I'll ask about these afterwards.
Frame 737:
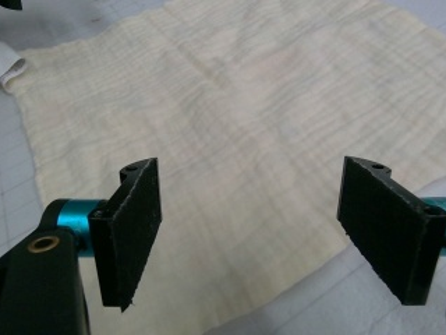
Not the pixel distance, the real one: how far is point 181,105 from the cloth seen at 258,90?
0.055 m
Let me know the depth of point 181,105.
0.217 m
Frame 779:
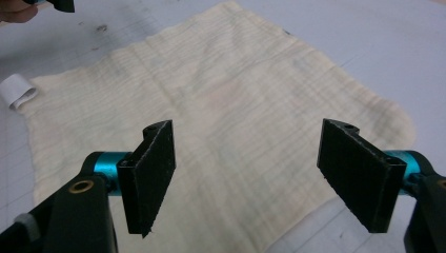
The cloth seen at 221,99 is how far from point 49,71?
0.244 m
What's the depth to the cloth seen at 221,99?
0.221 m
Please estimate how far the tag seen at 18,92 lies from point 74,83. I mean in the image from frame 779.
0.053 m
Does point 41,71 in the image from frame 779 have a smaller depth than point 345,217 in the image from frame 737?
no
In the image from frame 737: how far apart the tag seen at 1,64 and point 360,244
0.306 m
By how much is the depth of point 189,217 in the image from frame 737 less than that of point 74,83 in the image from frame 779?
0.110 m
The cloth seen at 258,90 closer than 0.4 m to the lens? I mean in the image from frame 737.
yes
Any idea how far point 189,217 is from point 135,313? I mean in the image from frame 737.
0.052 m
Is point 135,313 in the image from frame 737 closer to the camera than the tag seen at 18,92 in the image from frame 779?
yes
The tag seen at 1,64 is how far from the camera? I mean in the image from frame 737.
0.257 m
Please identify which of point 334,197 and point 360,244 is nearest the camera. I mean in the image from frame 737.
point 360,244
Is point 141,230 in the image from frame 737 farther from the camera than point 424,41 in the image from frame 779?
no
